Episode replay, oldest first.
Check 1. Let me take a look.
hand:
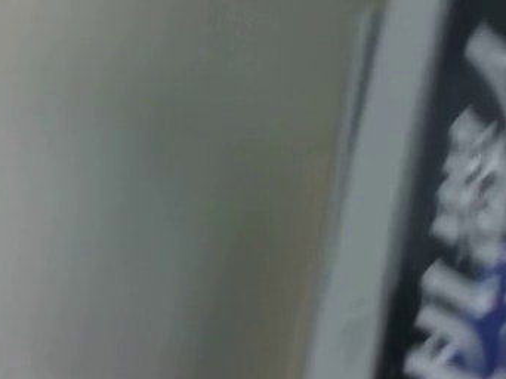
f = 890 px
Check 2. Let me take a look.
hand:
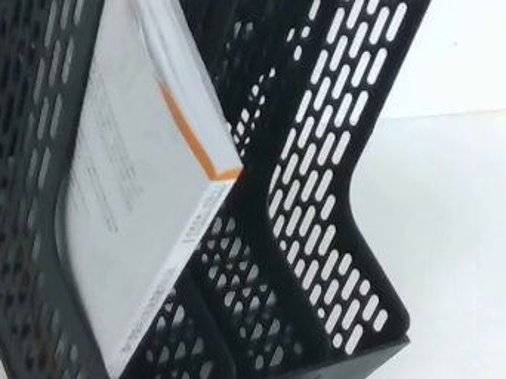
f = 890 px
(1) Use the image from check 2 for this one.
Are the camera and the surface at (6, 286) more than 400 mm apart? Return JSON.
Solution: {"estimate": true}
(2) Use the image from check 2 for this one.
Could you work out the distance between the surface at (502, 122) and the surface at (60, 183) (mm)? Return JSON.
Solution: {"estimate_mm": 746}
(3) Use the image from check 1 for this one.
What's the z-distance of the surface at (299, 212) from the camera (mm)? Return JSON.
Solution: {"estimate_mm": 292}
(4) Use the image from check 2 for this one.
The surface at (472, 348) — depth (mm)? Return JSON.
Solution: {"estimate_mm": 805}
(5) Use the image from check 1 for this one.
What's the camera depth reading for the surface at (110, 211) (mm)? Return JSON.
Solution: {"estimate_mm": 240}
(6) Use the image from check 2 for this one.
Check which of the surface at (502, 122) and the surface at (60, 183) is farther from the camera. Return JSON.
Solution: {"estimate": "surface at (502, 122)"}
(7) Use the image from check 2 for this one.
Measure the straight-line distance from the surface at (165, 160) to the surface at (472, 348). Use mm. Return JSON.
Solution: {"estimate_mm": 512}
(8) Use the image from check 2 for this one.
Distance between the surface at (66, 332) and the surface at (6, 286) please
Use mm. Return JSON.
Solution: {"estimate_mm": 76}
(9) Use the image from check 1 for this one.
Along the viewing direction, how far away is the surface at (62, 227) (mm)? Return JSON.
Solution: {"estimate_mm": 229}
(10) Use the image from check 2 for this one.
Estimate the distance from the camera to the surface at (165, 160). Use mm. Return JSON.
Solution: {"estimate_mm": 377}
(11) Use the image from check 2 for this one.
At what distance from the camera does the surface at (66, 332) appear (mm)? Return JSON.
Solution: {"estimate_mm": 481}
